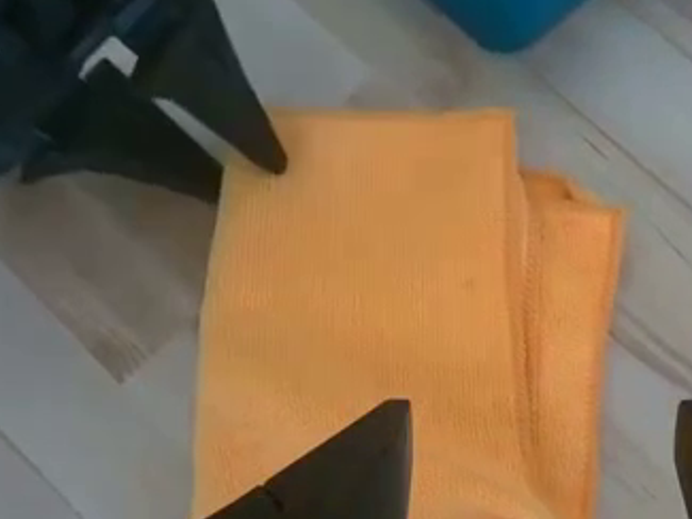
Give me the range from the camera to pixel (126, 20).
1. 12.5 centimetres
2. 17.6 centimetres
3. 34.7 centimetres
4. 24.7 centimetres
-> 4.
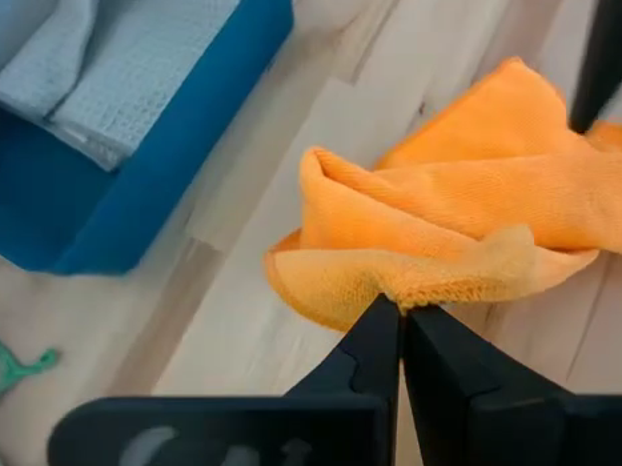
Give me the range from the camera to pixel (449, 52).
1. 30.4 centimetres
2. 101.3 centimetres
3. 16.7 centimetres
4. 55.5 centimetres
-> 1.
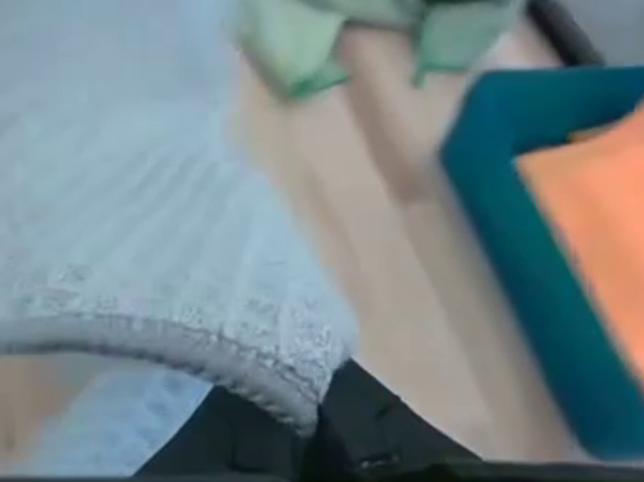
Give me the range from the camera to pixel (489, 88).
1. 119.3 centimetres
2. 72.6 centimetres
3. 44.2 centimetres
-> 3.
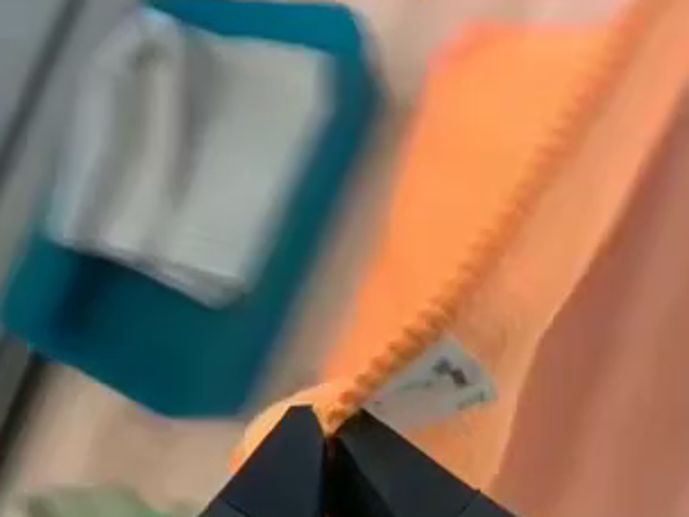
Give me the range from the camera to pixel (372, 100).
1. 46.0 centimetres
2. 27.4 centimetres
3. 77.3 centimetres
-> 1.
